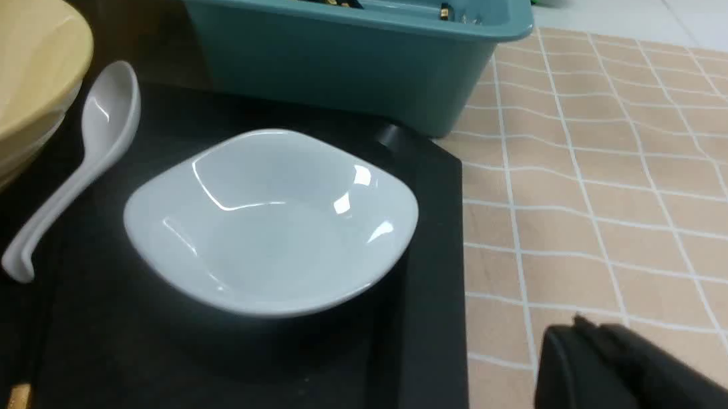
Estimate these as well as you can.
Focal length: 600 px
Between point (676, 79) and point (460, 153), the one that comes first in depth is point (460, 153).
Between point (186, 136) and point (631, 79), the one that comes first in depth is point (186, 136).
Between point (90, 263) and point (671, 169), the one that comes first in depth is point (90, 263).
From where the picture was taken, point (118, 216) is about 13.0 in away.
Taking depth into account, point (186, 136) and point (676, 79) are 18.0 in apart.
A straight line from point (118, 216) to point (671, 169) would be 14.8 in long.
